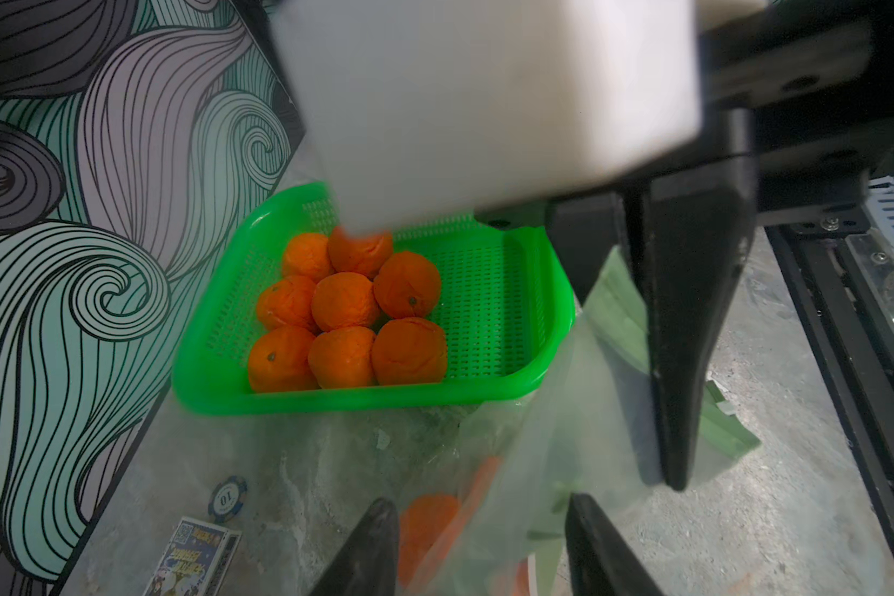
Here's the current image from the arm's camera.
Relative to the gripper, how far over to the left or right is the poker chip?
[1] right: 25.9 cm
[2] left: 25.9 cm
2
What's the approach distance from the fingertips to the poker chip?
[1] 29.3 cm
[2] 45.3 cm
[3] 18.9 cm
3
